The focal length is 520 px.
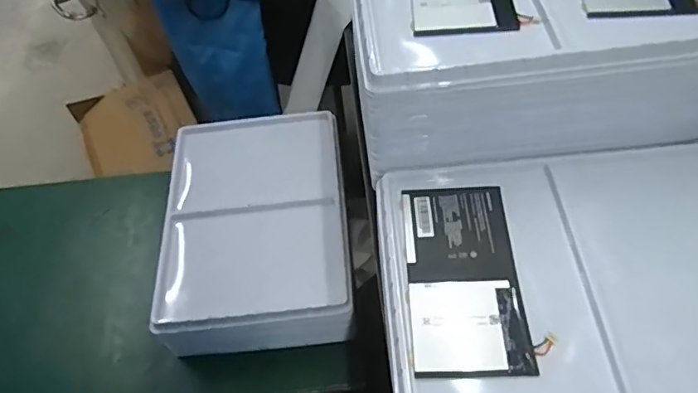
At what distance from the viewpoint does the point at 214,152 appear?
80.1 cm

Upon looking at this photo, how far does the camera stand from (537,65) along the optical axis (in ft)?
1.408

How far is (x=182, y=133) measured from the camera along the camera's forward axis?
0.795m

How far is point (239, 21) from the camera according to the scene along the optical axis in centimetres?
92.8

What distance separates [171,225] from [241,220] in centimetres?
9.4

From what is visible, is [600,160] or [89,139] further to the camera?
[89,139]

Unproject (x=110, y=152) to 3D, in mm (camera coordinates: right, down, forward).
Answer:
(-623, -116, 1365)

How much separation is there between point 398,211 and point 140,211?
21.42 inches

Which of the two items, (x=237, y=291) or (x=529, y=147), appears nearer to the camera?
(x=529, y=147)

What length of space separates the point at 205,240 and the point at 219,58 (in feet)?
1.458

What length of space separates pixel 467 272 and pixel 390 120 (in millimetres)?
147

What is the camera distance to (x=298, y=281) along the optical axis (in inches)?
27.23

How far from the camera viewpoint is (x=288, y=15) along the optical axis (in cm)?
102.0

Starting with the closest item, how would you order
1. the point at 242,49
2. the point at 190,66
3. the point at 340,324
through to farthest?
the point at 340,324 < the point at 242,49 < the point at 190,66

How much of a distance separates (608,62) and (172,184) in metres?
0.580

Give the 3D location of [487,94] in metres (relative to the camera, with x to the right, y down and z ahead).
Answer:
(0.119, -0.088, 0.450)

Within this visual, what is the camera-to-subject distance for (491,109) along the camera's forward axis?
46.5 cm

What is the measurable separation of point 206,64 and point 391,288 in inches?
29.67

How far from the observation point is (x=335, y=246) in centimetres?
68.9

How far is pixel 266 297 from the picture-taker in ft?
2.281

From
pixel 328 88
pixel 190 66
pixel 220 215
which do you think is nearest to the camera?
pixel 220 215

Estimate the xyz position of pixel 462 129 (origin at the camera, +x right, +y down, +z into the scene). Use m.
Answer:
(0.106, -0.062, 0.484)
